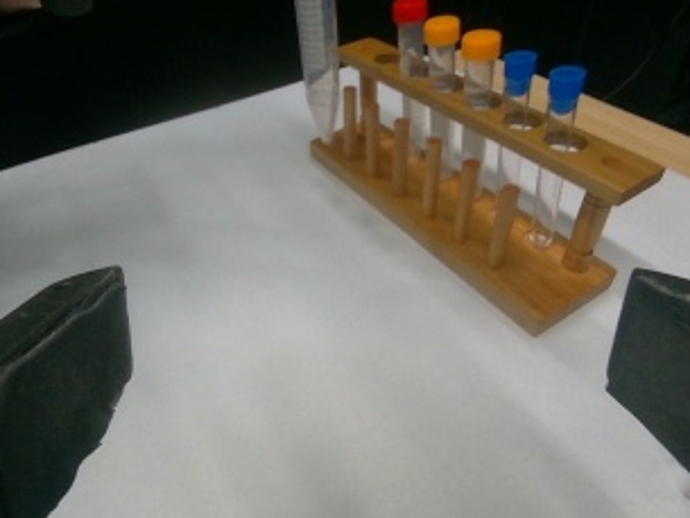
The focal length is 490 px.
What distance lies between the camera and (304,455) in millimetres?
233

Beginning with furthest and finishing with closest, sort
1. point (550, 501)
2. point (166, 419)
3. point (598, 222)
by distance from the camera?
point (598, 222) → point (166, 419) → point (550, 501)

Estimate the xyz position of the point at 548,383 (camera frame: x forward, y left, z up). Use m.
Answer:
(0.260, -0.105, -0.064)

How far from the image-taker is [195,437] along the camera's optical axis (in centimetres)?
23.9

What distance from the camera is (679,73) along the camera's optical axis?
54.72 inches

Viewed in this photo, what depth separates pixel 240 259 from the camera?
0.34 metres

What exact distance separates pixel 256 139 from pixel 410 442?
1.040 ft

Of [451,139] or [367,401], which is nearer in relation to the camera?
[367,401]

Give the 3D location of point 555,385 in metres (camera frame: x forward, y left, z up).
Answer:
(0.259, -0.108, -0.065)

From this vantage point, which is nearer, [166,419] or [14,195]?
[166,419]

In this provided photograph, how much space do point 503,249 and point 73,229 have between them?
0.31 meters

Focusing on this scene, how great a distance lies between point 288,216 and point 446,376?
0.560 ft

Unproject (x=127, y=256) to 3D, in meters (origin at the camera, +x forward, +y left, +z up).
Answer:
(0.339, 0.154, 0.002)

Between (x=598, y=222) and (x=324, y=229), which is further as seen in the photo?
(x=324, y=229)

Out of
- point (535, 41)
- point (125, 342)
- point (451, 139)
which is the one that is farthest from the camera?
point (535, 41)

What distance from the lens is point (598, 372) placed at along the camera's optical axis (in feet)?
0.87

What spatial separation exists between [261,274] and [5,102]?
0.78 meters

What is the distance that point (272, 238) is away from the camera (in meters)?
0.35

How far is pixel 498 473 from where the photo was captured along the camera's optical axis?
0.23 meters

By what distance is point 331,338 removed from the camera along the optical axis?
11.18 inches

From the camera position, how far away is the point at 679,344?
0.243ft

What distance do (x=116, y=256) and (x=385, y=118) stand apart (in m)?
0.27

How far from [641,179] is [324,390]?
0.19m
